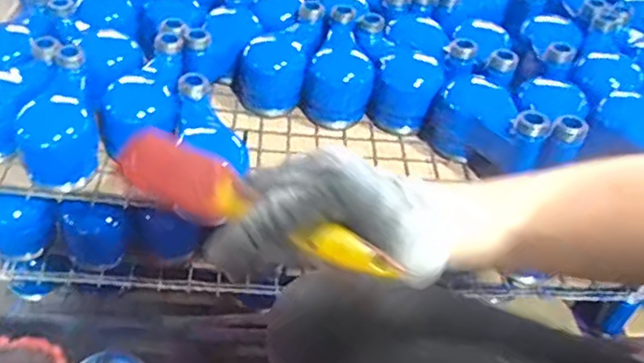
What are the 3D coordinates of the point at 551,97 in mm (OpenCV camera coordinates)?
(279, -103, 797)

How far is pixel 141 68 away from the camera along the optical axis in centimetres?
72.1

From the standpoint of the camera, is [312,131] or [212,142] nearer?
[212,142]

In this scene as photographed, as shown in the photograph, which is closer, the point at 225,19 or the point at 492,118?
the point at 492,118

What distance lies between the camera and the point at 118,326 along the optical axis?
2.674ft

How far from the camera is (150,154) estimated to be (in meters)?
0.34

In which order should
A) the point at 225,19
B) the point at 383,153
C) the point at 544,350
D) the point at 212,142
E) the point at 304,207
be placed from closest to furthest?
the point at 304,207 → the point at 544,350 → the point at 212,142 → the point at 383,153 → the point at 225,19

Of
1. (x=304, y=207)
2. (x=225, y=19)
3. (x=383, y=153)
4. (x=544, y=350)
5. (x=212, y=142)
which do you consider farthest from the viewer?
(x=225, y=19)

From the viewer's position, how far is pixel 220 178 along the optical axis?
34.7 cm

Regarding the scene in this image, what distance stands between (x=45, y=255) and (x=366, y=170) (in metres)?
0.50

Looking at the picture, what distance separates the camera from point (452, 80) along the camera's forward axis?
79.8 cm

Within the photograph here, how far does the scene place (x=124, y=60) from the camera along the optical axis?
0.73m

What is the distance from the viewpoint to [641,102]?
0.78 metres

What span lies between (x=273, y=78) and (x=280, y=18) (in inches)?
5.58

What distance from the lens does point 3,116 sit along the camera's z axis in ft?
2.10

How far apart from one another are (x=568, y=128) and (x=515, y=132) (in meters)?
0.05

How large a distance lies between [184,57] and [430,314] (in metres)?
0.45

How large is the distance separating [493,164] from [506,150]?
31 mm

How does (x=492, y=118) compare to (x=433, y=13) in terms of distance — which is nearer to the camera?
(x=492, y=118)

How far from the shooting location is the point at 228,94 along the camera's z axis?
0.84 meters

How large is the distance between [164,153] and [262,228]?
0.07m

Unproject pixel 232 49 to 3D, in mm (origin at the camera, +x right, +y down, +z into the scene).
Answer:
(-128, -186, 861)

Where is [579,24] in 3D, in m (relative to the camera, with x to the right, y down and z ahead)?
(0.348, -0.215, 0.899)
